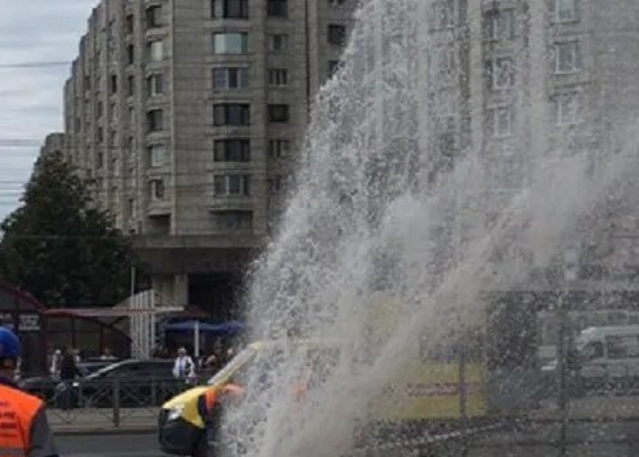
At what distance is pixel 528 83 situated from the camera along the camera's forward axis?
2577 centimetres

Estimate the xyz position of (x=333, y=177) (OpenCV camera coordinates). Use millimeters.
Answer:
(158, -557, 19009)

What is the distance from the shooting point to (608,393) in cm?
2019

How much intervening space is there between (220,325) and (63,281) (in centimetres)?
1583

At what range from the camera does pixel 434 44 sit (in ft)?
93.3

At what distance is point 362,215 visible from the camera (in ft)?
59.0

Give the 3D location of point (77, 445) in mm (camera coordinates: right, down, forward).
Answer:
(-4449, 3999, 32771)

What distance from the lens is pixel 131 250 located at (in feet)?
265

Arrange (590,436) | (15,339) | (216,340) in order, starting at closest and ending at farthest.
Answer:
1. (15,339)
2. (590,436)
3. (216,340)

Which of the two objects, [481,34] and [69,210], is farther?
[69,210]

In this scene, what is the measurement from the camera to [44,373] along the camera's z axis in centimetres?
4801

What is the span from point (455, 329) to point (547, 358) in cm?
355

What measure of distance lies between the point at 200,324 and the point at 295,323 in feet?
150

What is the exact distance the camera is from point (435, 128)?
28654mm

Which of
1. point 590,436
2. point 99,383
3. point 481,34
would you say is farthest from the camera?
point 99,383

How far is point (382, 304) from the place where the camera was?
1665 centimetres

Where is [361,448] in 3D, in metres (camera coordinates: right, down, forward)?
(0.41, 2.12, 16.99)

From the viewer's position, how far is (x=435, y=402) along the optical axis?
18.7 m

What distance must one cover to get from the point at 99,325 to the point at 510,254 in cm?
4744

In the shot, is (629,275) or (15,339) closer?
(15,339)

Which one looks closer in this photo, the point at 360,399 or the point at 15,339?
the point at 15,339

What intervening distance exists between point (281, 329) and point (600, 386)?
17.1ft

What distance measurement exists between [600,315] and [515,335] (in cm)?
181
